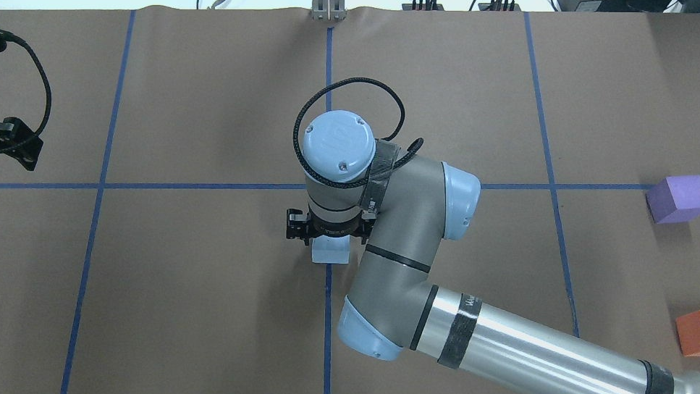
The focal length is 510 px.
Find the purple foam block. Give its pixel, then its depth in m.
(677, 198), 0.831 m
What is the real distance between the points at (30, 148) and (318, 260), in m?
0.431
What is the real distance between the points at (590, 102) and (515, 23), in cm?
22.5
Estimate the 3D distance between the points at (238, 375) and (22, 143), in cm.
43.0
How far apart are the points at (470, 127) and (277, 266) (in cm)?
44.3
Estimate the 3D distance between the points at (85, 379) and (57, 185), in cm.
34.8
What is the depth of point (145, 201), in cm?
88.6
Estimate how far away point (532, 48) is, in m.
1.016
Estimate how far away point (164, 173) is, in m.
0.901
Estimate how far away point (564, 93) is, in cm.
97.5
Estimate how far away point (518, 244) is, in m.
0.864
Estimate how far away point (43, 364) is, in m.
0.786
